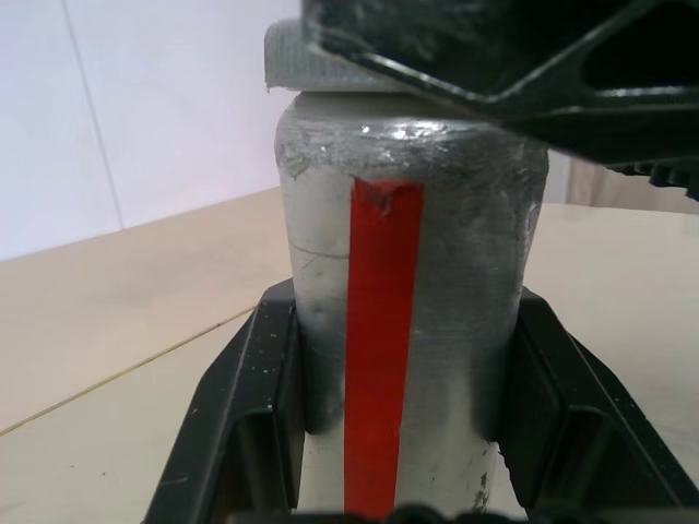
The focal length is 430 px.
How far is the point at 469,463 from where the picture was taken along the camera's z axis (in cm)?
7.9

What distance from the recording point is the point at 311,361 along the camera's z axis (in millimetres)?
74

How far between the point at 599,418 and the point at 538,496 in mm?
17

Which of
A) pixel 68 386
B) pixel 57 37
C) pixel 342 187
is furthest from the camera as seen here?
pixel 57 37

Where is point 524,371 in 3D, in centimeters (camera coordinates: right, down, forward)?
(2.8, 1.8, 6.9)

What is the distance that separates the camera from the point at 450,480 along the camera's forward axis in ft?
0.257

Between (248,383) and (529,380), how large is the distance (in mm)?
44

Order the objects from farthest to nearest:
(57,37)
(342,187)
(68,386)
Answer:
(57,37) → (68,386) → (342,187)

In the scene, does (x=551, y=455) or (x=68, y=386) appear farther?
(x=68, y=386)

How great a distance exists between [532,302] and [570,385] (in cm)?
2.0

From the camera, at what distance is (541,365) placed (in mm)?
65

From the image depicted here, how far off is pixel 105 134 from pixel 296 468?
0.688 meters

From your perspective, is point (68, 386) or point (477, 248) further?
point (68, 386)

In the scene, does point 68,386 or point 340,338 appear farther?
point 68,386

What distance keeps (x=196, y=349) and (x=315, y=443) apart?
24.8 centimetres

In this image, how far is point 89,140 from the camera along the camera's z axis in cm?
60.2

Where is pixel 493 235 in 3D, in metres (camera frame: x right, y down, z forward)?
(0.020, -0.004, 0.060)

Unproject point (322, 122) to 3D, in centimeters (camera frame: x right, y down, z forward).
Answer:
(-0.4, -2.0, 6.0)

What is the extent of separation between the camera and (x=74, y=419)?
0.796 feet

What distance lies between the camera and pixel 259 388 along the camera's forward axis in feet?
0.201

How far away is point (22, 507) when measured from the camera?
188mm

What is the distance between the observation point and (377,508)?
0.077 meters

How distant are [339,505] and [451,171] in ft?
0.225
